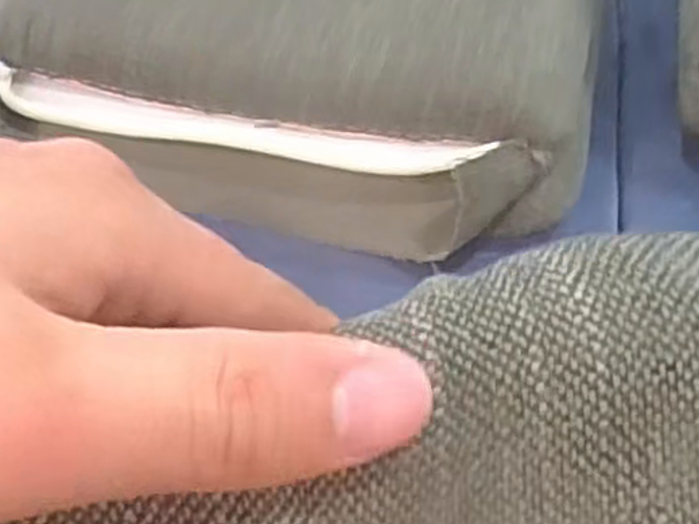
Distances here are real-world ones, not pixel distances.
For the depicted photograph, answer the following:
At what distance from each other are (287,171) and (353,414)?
550mm

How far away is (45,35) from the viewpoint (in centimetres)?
65.7

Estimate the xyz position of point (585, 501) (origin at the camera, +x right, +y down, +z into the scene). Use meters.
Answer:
(0.039, 0.039, 0.155)

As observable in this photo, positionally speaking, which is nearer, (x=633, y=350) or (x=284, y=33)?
(x=633, y=350)

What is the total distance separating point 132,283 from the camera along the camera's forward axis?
15.5 cm

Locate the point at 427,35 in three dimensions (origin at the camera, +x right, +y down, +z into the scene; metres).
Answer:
(0.054, -0.158, 0.636)

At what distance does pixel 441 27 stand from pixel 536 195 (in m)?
0.135

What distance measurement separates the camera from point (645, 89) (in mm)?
809

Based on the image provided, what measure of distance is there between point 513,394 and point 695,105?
640 millimetres

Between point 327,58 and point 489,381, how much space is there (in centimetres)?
50.5

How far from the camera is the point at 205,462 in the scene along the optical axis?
0.127 metres

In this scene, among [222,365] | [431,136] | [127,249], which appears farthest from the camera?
[431,136]

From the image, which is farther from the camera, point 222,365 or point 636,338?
point 636,338

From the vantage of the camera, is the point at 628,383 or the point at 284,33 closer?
the point at 628,383

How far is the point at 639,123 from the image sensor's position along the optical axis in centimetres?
78.9

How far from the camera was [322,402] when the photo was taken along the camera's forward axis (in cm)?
13.8

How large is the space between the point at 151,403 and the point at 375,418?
0.038 m

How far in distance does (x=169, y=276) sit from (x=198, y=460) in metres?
0.045

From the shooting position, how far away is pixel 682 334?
156 millimetres

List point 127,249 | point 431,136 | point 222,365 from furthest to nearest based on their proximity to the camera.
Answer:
point 431,136 > point 127,249 > point 222,365

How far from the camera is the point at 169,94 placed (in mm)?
650

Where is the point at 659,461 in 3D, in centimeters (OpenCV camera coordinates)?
(5.0, 3.2, 15.3)

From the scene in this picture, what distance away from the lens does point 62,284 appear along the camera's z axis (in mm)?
137
